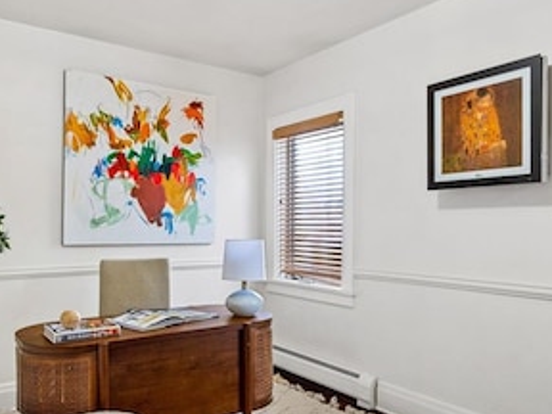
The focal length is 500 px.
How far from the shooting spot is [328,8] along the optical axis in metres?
3.18

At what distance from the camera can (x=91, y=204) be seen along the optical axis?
3457 mm

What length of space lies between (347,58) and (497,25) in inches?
44.5

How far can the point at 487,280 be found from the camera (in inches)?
109

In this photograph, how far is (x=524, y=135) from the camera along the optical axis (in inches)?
102

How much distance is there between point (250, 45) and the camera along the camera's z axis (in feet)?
12.4

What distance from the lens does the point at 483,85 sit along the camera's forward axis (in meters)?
2.77

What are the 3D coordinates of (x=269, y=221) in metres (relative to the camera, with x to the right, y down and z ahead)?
(-0.08, 0.13, 4.38)

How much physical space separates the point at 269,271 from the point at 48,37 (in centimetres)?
245

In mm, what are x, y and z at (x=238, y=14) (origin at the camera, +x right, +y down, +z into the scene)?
(-250, -1209, 3221)

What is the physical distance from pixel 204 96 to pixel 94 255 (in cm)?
154

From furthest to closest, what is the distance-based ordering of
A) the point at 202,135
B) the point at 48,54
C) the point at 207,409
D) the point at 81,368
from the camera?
the point at 202,135 → the point at 48,54 → the point at 207,409 → the point at 81,368

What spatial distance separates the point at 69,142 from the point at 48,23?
30.6 inches

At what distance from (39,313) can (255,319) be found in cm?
173

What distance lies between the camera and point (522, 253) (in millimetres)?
2649

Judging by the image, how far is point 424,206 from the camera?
10.2 feet

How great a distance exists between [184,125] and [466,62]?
206 centimetres

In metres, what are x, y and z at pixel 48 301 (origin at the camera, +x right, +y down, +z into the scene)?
(-1.56, 0.65, 3.31)

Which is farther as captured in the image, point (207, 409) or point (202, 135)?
point (202, 135)

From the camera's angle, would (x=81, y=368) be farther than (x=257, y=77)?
No

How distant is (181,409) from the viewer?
7.07 ft

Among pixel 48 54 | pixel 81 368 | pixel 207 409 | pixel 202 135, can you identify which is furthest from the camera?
pixel 202 135

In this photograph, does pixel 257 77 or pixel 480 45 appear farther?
pixel 257 77
